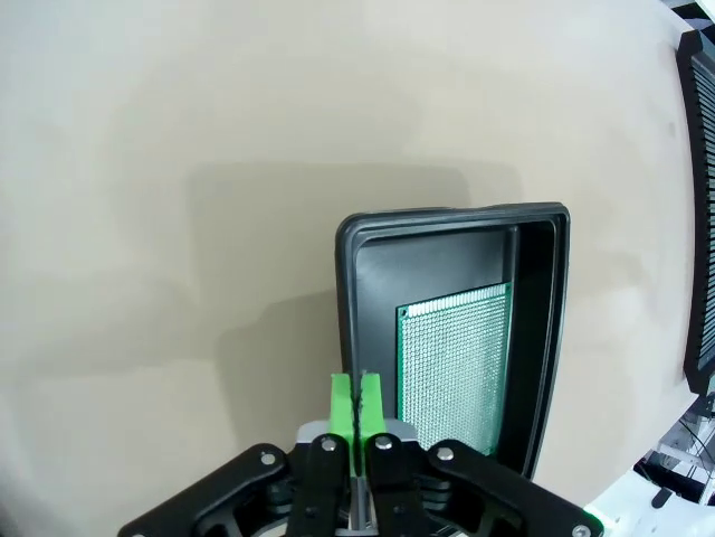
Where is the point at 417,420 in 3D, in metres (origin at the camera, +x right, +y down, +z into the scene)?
(0.028, 0.069, 0.182)

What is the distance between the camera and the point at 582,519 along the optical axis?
0.07m

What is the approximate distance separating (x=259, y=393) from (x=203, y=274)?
0.07 metres

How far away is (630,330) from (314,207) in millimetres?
327

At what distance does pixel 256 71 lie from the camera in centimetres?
17.3

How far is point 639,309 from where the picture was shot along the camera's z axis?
0.33 m

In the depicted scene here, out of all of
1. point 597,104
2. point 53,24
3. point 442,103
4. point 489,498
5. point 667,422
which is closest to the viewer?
point 489,498

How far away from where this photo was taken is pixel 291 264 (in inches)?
7.58

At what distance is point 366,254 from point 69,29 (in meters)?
0.18

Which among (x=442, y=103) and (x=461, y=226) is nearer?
(x=461, y=226)

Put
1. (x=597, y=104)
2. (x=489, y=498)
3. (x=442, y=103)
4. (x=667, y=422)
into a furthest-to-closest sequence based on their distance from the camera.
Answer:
(x=667, y=422), (x=597, y=104), (x=442, y=103), (x=489, y=498)

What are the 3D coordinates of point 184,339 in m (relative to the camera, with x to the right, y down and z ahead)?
(-0.081, 0.031, 0.176)

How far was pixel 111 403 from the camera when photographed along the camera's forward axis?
0.16 metres

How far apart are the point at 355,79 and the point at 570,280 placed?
209 millimetres

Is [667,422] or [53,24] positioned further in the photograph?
[667,422]

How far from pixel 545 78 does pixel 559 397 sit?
0.25 m

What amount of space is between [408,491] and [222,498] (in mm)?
44

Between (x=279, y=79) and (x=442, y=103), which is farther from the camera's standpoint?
(x=442, y=103)

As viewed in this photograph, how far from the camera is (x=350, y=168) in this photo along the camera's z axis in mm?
199

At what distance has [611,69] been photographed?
28.2 centimetres

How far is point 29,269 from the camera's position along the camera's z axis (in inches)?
5.58

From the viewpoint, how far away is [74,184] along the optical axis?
0.15m

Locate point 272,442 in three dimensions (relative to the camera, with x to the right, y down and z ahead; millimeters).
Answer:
(-46, 89, 199)
